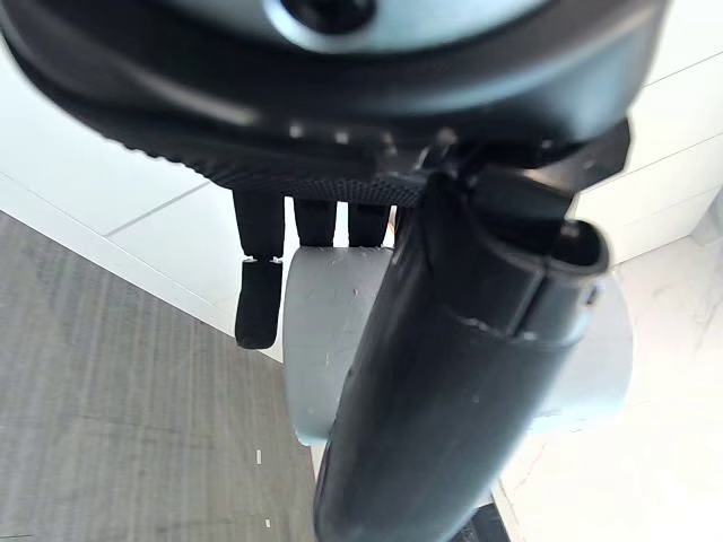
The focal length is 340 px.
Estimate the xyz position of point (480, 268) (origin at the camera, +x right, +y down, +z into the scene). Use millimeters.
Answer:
(14, -2, 46)

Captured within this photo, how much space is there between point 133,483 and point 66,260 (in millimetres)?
603

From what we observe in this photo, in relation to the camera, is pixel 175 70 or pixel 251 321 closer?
pixel 175 70

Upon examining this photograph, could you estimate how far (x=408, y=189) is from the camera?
3.00 inches

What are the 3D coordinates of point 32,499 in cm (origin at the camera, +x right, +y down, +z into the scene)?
(-65.2, 40.5, 62.6)

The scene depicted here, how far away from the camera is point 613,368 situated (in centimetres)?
10.1

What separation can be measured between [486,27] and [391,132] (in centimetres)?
1.7

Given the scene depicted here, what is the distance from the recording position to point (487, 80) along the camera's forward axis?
0.043 m

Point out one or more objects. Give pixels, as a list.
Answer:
- cup (340, 340)

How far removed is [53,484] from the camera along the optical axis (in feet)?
2.201

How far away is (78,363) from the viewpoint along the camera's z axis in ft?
2.689

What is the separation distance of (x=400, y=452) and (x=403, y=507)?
0.045 ft

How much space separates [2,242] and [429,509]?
3.726ft

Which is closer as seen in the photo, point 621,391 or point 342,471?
point 342,471

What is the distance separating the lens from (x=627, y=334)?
0.334 ft

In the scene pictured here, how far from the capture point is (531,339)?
0.048 meters

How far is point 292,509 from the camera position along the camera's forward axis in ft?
4.317

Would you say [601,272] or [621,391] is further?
[621,391]
